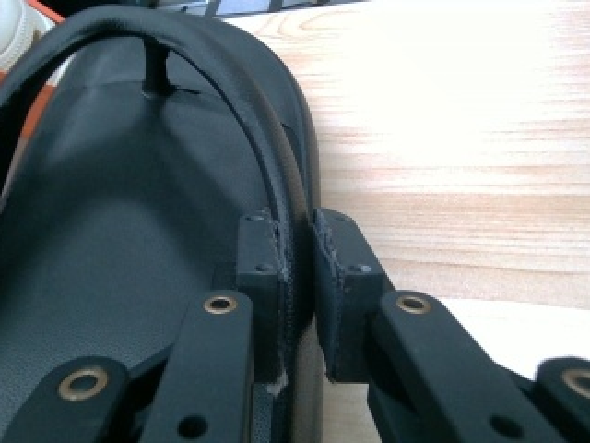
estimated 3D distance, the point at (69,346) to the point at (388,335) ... 123 mm
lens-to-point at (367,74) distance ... 219 mm
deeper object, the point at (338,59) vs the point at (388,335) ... The point at (338,59)
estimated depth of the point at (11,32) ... 214 mm
